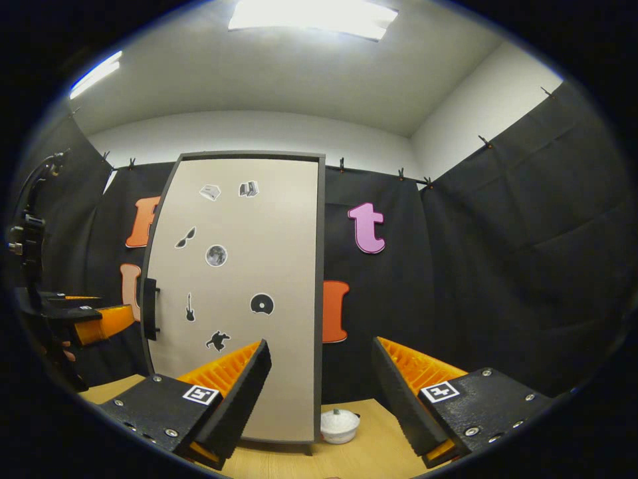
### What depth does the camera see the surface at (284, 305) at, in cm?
39.0cm

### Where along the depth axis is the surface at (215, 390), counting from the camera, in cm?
6.4cm

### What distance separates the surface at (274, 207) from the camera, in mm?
451mm

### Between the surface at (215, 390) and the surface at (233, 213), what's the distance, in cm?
41.4cm

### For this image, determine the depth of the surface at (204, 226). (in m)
0.408m

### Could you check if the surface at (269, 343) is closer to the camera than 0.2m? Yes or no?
no

